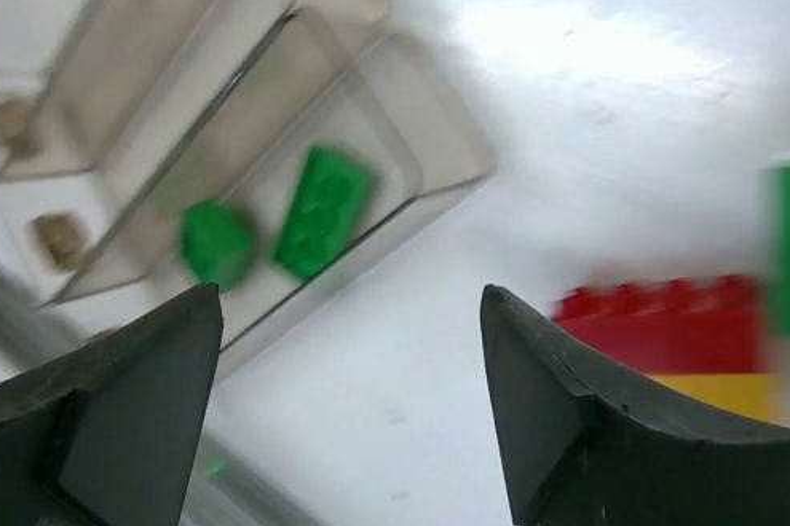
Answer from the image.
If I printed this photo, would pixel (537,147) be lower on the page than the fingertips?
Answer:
no
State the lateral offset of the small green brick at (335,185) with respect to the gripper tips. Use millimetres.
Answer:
left 11 mm
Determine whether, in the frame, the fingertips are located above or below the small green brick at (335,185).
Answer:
below
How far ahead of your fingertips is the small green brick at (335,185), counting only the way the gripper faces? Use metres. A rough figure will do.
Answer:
0.11 m
